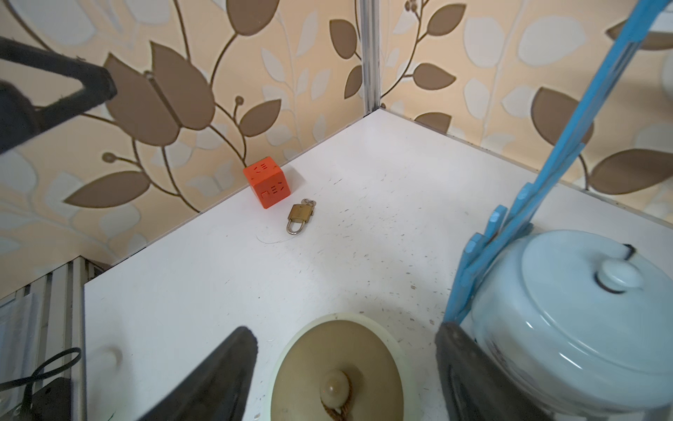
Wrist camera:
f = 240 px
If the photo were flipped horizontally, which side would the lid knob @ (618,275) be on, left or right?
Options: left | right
left
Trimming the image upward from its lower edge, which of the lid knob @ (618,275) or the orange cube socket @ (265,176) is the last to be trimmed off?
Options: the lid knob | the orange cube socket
the orange cube socket
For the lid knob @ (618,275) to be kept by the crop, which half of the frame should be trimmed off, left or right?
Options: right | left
left
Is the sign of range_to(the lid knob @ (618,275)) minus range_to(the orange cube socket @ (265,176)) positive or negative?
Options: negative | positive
negative
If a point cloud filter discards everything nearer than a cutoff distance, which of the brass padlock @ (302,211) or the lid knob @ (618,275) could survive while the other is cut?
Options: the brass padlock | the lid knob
the brass padlock
